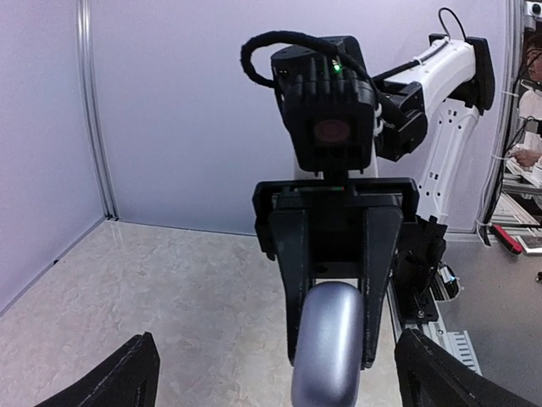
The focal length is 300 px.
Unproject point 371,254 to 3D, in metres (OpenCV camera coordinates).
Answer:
(0.048, 0.024, 0.137)

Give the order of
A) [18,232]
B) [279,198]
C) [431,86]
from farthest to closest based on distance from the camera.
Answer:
[18,232] → [431,86] → [279,198]

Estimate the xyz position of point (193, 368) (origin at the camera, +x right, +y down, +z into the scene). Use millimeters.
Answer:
(-109, 227, 362)

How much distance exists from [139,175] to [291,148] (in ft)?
1.36

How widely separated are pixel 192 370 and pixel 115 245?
1.302 ft

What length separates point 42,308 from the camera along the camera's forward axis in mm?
429

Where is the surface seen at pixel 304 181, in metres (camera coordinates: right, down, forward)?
(0.020, -0.014, 0.179)

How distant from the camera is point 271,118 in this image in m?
0.63

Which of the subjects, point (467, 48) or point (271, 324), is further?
point (271, 324)

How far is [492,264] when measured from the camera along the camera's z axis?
0.53 metres

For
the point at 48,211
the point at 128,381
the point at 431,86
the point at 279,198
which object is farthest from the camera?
the point at 48,211

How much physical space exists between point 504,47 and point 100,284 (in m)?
0.99

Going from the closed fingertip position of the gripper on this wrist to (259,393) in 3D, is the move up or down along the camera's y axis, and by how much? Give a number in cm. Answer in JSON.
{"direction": "down", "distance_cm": 19.2}

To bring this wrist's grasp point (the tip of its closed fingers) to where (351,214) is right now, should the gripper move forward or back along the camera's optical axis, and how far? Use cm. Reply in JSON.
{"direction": "forward", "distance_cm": 6.5}

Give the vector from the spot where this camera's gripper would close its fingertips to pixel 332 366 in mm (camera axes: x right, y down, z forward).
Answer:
(21, 9, 3)

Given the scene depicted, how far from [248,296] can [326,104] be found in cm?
44.8

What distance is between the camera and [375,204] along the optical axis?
0.504ft

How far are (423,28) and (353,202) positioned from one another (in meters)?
0.56

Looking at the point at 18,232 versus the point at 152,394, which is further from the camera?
the point at 18,232

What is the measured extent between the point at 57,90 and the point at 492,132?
1030 mm

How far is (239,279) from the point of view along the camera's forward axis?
1.776 feet

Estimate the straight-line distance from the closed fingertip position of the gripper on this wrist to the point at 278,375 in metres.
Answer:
0.32

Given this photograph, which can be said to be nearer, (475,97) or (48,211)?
(475,97)

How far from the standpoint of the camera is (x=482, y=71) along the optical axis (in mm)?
317

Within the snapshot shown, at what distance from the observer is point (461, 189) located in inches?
24.38

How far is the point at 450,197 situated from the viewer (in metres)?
0.41

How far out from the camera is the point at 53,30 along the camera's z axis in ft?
1.61
